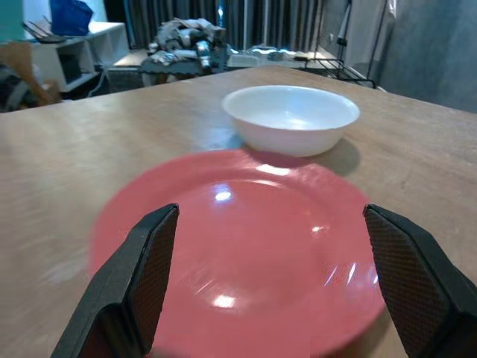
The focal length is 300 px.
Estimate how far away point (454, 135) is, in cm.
41.8
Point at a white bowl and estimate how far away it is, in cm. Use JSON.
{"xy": [291, 118], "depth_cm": 41.2}
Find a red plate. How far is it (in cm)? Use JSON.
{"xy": [246, 245], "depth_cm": 21.1}
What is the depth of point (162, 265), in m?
0.086
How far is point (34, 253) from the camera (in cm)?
21.1
